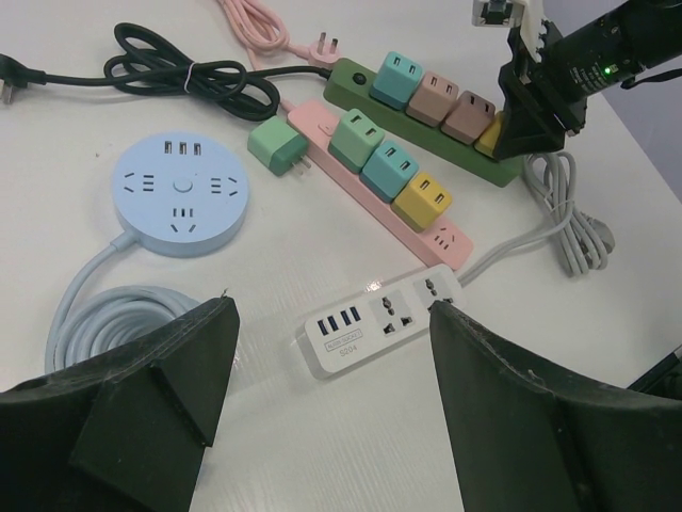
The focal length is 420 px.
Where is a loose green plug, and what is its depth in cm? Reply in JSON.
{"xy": [278, 146], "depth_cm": 39.4}
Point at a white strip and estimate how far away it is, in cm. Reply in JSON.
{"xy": [378, 323], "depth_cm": 35.4}
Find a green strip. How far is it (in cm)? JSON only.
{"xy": [368, 83], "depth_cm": 46.3}
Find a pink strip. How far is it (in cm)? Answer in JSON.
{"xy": [442, 243], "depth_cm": 41.2}
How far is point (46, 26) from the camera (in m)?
0.39
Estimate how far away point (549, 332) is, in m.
0.45
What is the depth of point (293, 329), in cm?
35.9
